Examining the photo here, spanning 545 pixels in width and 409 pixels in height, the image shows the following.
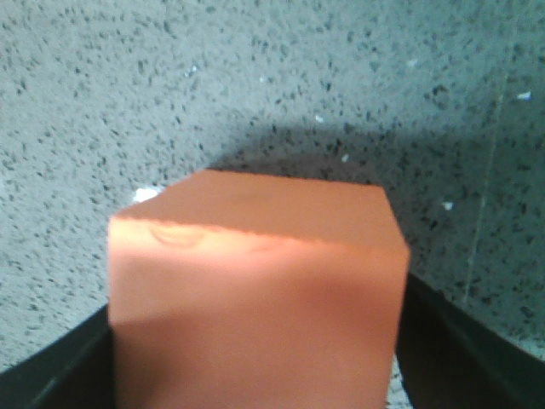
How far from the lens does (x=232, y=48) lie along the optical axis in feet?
0.437

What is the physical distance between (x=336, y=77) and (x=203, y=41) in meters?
0.044

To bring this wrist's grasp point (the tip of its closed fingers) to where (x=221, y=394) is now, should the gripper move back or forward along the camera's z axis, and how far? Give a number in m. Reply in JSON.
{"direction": "back", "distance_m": 0.030}

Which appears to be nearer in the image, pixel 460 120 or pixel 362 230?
pixel 362 230

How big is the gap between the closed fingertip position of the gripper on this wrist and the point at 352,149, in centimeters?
5.4

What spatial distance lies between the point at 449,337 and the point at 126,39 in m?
0.127

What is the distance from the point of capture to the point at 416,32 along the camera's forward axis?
0.404 ft

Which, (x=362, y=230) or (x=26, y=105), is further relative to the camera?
(x=26, y=105)

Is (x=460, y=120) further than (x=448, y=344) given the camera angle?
Yes

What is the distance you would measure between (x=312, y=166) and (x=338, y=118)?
17 millimetres

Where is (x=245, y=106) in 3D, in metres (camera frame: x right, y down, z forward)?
(-0.008, -0.029, 0.136)

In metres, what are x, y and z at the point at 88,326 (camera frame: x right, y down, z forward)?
(-0.038, 0.027, 0.088)

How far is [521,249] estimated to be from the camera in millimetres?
131

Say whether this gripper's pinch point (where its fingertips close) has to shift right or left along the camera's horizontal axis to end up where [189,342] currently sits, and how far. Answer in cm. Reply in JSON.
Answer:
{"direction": "left", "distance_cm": 1.9}

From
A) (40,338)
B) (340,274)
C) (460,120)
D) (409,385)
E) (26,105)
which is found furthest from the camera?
(40,338)

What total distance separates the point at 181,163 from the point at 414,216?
79 millimetres

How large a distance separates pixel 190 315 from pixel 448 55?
0.101m

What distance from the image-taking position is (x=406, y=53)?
0.409 feet

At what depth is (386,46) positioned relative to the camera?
0.411 ft

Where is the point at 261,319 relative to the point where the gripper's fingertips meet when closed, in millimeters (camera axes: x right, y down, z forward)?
(-5, -7, -34)

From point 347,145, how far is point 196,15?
0.206 ft

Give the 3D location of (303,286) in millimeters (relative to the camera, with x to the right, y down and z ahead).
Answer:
(6, 18, 80)

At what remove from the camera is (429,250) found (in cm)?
13.5

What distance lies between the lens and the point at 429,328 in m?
0.091

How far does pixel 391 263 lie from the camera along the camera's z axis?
0.254 ft

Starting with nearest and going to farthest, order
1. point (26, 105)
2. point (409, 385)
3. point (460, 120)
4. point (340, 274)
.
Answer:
point (340, 274) < point (409, 385) < point (460, 120) < point (26, 105)

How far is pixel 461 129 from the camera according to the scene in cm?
12.6
